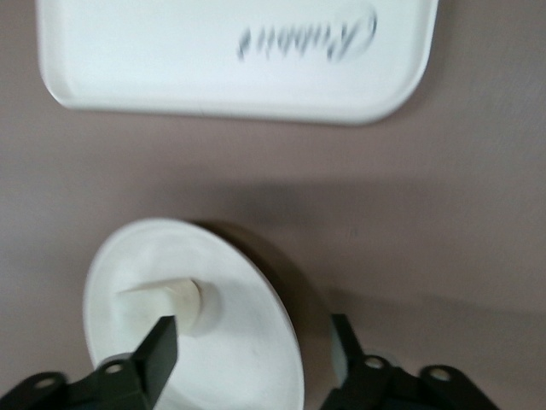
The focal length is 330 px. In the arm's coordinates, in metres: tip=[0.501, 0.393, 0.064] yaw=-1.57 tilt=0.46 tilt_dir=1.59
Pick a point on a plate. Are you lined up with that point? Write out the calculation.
Plate: at (231, 360)
Going straight down, the gripper lands at: (300, 284)
Offset right in the image ≈ -0.050 m
Offset up in the image ≈ -0.061 m
Image right, in the arm's axes = (cos(yaw), sin(yaw)) = (cos(-1.57), sin(-1.57)) = (0.001, -1.000)
Image up, in the arm's axes = (-sin(yaw), cos(yaw)) = (1.000, 0.001)
Move = offset right * image right + offset up * image up = -0.050 * (0.001, -1.000) + (-0.061) * (1.000, 0.001) = (-0.061, 0.050) m
Target = tip + move = (0.501, 0.393) + (-0.061, 0.050) = (0.440, 0.443) m
Distance to move = sqrt((-0.061)^2 + 0.050^2) = 0.079 m
Lined up (within 0.02 m)? 0.079 >= 0.02, so no
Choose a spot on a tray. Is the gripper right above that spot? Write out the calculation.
Tray: at (171, 61)
Going straight down, the gripper lands at: (300, 284)
Offset right in the image ≈ -0.093 m
Offset up in the image ≈ 0.154 m
Image right, in the arm's axes = (cos(yaw), sin(yaw)) = (cos(-1.57), sin(-1.57)) = (0.001, -1.000)
Image up, in the arm's axes = (-sin(yaw), cos(yaw)) = (1.000, 0.001)
Move = offset right * image right + offset up * image up = -0.093 * (0.001, -1.000) + 0.154 * (1.000, 0.001) = (0.154, 0.093) m
Target = tip + move = (0.501, 0.393) + (0.154, 0.093) = (0.655, 0.486) m
Distance to move = sqrt(0.154^2 + 0.093^2) = 0.180 m
Lined up (within 0.02 m)? 0.180 >= 0.02, so no
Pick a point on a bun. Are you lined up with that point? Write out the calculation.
Bun: at (175, 299)
Going straight down, the gripper lands at: (300, 284)
Offset right in the image ≈ -0.072 m
Offset up in the image ≈ -0.007 m
Image right, in the arm's axes = (cos(yaw), sin(yaw)) = (cos(-1.57), sin(-1.57)) = (0.001, -1.000)
Image up, in the arm's axes = (-sin(yaw), cos(yaw)) = (1.000, 0.001)
Move = offset right * image right + offset up * image up = -0.072 * (0.001, -1.000) + (-0.007) * (1.000, 0.001) = (-0.007, 0.072) m
Target = tip + move = (0.501, 0.393) + (-0.007, 0.072) = (0.494, 0.465) m
Distance to move = sqrt((-0.007)^2 + 0.072^2) = 0.072 m
Lined up (within 0.02 m)? 0.072 >= 0.02, so no
